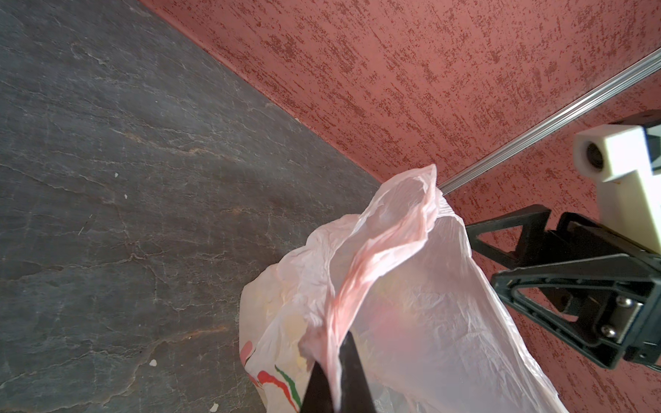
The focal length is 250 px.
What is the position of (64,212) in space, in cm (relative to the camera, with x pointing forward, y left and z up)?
(26.9, 27.6, -0.5)

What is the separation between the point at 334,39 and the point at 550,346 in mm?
908

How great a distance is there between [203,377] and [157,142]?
0.305 meters

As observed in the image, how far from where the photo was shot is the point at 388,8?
0.538 metres

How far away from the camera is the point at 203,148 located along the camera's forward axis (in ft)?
1.423

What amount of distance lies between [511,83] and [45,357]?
0.995 meters

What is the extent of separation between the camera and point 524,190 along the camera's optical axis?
2.678ft

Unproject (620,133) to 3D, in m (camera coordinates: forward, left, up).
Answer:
(0.162, -0.193, 0.046)

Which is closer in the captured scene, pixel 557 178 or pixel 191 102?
pixel 191 102

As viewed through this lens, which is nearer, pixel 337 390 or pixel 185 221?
pixel 337 390

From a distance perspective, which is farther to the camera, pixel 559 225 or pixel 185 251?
pixel 185 251

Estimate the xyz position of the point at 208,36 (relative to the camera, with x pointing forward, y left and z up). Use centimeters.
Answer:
(56.3, 27.0, 35.6)

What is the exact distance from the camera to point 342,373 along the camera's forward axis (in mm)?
74

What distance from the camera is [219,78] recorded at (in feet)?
1.807

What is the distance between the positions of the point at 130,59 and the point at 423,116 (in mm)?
701

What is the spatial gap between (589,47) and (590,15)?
9.0 cm

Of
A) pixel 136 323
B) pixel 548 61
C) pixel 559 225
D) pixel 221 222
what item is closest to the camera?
pixel 559 225

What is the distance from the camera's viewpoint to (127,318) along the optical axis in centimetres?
26.5

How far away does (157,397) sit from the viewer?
254 millimetres

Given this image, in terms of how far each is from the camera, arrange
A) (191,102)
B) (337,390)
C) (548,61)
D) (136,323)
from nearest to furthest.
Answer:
(337,390)
(136,323)
(191,102)
(548,61)

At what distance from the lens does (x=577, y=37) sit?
0.611 m

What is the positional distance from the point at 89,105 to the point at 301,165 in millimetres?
378

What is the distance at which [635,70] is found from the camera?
2.249 ft
